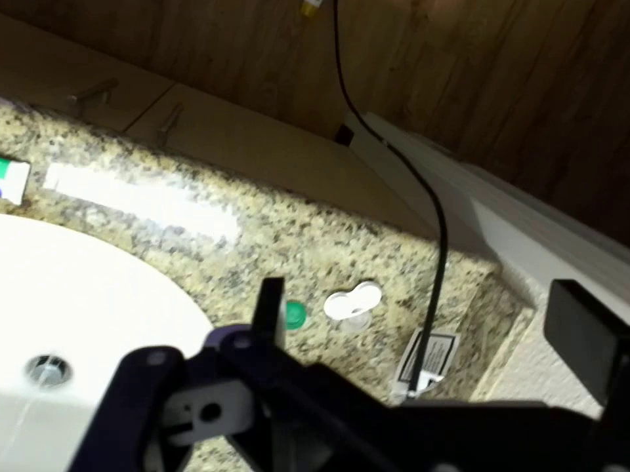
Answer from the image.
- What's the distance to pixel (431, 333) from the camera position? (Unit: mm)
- approximately 551 mm
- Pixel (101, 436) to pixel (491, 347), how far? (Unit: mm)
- approximately 493 mm
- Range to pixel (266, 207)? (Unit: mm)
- approximately 474 mm
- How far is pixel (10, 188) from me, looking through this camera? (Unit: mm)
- approximately 425 mm
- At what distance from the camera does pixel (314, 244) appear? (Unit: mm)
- approximately 497 mm
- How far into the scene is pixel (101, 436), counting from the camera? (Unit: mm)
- approximately 86 mm
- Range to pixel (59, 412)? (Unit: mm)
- approximately 545 mm
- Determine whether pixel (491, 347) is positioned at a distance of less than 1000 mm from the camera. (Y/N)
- Y
